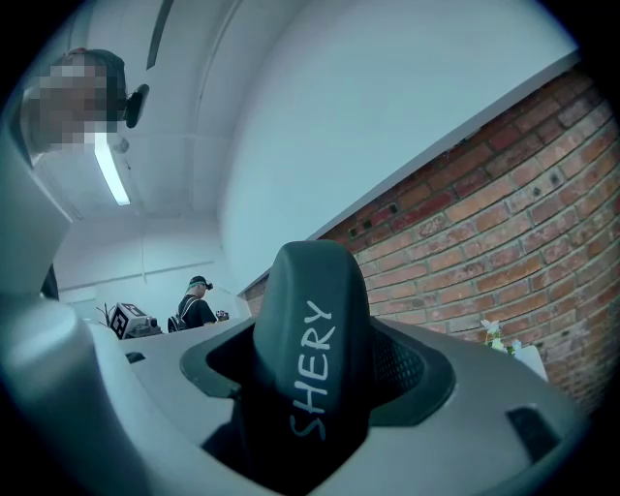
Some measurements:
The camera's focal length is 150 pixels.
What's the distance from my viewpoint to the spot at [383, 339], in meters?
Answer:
Approx. 0.074 meters
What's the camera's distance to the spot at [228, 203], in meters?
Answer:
Approx. 1.707 meters
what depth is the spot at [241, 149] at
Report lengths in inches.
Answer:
Approx. 46.3 inches
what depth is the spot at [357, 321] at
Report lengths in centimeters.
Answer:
Approx. 7.8 centimeters
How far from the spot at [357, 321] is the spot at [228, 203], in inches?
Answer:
Approx. 80.8 inches
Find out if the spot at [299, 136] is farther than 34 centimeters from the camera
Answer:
Yes
